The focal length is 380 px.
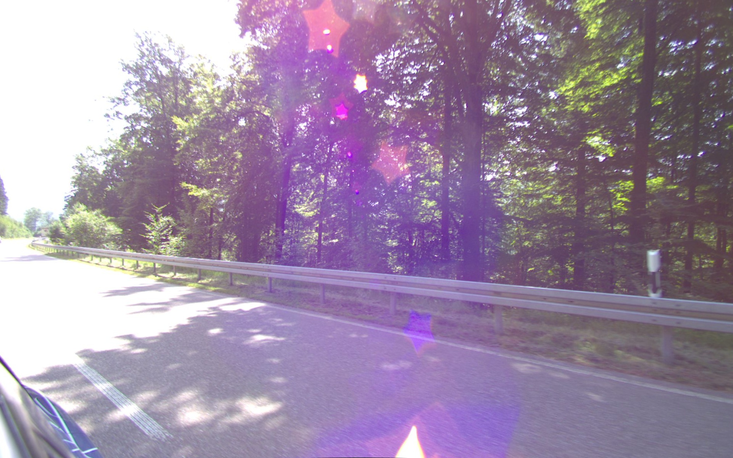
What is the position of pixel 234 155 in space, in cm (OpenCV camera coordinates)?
(-950, -527, 2875)

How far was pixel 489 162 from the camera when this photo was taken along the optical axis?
11231 millimetres

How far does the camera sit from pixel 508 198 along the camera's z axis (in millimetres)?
23444

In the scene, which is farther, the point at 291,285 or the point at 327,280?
the point at 291,285

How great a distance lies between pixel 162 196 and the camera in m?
51.1

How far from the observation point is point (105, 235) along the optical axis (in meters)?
54.4

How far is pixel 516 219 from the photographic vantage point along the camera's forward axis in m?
15.4

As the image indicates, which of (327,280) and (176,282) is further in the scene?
(176,282)

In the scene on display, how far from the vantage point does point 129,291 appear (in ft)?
34.1

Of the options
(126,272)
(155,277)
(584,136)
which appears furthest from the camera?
(584,136)

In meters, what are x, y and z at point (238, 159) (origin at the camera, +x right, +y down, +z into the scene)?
(-10.01, -5.40, 31.13)

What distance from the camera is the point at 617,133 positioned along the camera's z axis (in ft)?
52.4

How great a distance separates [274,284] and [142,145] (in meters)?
48.8

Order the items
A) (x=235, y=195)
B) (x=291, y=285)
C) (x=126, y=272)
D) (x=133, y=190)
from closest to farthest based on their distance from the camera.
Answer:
1. (x=291, y=285)
2. (x=126, y=272)
3. (x=235, y=195)
4. (x=133, y=190)

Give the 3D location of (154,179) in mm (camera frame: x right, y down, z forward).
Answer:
(-25241, -5726, 46472)

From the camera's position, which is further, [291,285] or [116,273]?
[116,273]

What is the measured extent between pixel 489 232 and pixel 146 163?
46.8 metres

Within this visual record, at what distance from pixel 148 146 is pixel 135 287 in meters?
46.4

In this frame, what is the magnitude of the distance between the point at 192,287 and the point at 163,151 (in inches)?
1894

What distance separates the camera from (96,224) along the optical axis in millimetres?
55908

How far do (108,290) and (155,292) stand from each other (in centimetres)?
157

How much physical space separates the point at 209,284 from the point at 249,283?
1.16m

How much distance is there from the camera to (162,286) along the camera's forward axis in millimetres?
11531
